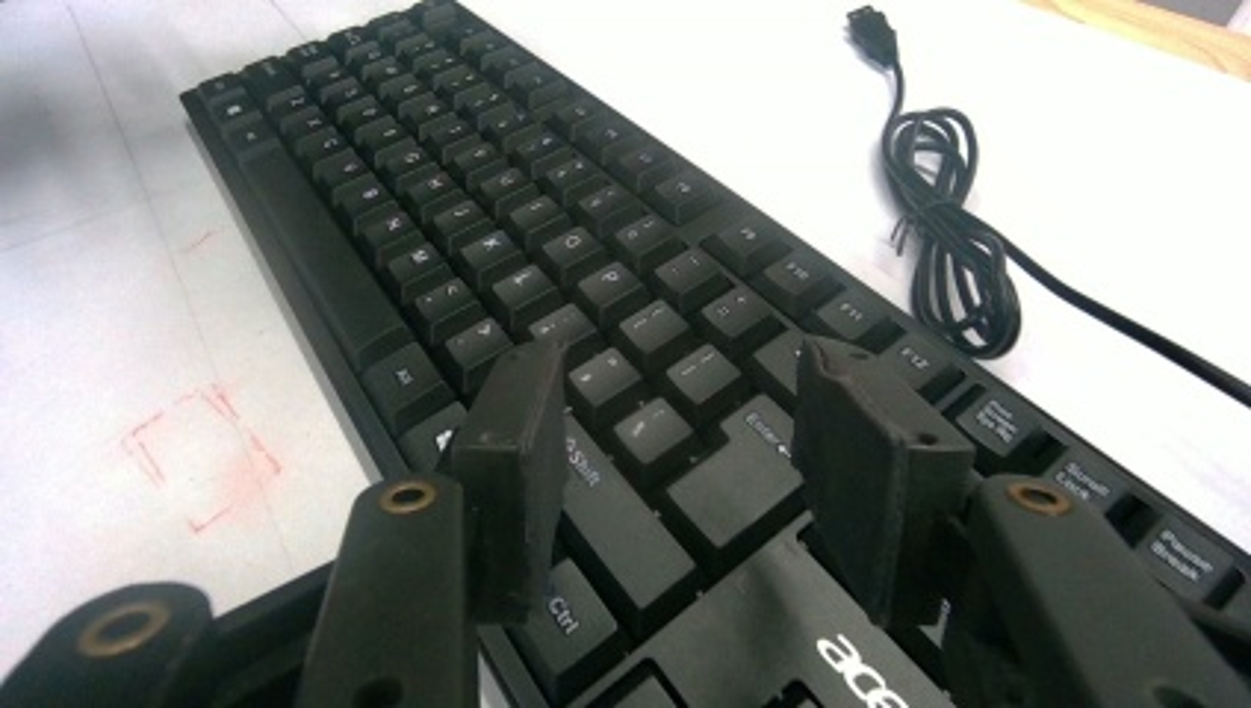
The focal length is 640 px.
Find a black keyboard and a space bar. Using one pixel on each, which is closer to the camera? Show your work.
Black keyboard: at (479, 219), depth: about 19.3 cm
Space bar: at (361, 317), depth: about 17.3 cm
Comparison: 17.3 < 19.3
Closer to the camera: space bar
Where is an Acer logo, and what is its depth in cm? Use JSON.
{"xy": [863, 677], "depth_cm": 11.4}
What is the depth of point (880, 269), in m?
0.203
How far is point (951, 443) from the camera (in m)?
0.071
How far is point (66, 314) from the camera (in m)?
0.205
